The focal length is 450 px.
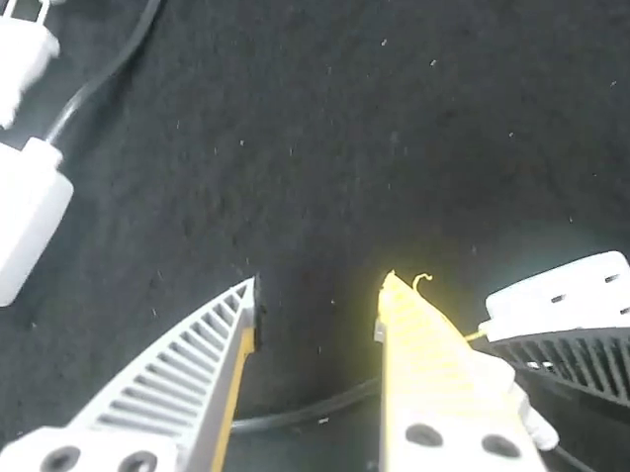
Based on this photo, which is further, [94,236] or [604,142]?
[604,142]

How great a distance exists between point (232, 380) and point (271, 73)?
0.133 m

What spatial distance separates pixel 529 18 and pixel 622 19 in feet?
0.163

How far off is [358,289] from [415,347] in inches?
3.12

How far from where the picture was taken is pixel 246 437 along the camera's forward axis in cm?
15.3

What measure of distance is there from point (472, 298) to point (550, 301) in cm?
2.6

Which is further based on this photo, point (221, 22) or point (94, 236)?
point (221, 22)

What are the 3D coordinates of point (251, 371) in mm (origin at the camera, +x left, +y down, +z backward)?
(22, 48, -159)

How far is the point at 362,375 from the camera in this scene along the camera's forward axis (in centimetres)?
16.3

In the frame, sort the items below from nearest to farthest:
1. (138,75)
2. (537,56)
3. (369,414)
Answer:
(369,414) → (138,75) → (537,56)

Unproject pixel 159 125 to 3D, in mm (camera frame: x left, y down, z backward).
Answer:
(62, -44, -177)

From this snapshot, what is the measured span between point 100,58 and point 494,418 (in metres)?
0.188

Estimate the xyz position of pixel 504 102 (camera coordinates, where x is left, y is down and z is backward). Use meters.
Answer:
(-0.083, -0.058, -0.198)

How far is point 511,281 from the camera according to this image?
178 millimetres

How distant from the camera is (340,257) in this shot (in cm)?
17.3

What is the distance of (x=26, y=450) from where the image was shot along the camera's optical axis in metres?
0.068

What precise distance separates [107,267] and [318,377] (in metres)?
0.086

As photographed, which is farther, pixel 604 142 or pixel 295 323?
pixel 604 142

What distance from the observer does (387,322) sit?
0.102 meters

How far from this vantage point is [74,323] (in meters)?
0.155

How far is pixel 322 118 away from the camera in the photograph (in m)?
0.187

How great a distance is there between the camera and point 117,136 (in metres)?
0.174

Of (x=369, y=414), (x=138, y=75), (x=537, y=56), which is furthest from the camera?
(x=537, y=56)
